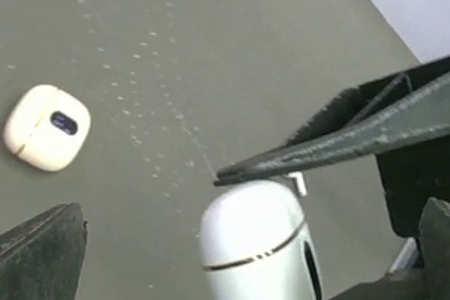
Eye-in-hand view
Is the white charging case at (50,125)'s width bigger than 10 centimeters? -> no
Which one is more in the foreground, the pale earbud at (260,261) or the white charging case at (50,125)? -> the pale earbud
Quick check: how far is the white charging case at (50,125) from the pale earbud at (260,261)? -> 24.9 centimeters
